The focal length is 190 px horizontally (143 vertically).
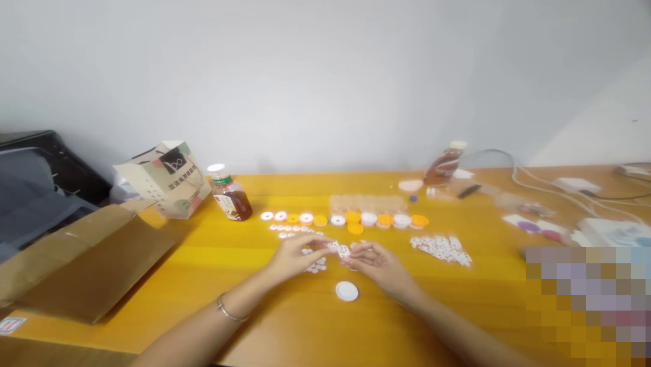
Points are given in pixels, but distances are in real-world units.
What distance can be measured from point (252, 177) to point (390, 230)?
0.49 metres

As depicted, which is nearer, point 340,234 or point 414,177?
point 340,234

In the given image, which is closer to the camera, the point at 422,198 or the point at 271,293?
the point at 271,293

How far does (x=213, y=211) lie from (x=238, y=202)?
0.14 meters

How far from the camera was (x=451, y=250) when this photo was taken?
16.82 inches

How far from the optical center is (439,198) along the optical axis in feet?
1.88

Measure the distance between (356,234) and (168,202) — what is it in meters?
0.47

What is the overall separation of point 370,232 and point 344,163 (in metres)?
0.82

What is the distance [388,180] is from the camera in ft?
2.20

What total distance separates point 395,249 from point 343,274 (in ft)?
0.42

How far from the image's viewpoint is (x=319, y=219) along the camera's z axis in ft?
1.57

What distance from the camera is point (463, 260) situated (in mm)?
411

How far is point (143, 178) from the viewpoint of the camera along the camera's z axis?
1.161 ft

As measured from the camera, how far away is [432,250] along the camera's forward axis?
42.3 cm

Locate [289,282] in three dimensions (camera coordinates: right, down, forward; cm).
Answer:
(-6.6, 24.1, 33.8)

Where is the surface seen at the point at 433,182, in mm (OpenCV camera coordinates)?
(305, -3, 638)

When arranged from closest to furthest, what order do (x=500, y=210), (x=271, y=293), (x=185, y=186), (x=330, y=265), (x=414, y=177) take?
1. (x=271, y=293)
2. (x=330, y=265)
3. (x=185, y=186)
4. (x=500, y=210)
5. (x=414, y=177)

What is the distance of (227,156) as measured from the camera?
4.193 ft

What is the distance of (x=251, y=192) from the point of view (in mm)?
594

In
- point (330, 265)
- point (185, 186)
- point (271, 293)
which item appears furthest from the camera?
point (185, 186)

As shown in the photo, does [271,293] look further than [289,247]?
Yes

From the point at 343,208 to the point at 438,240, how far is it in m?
0.21

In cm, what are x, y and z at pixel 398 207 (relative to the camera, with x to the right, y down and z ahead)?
(17.5, 7.8, 52.1)
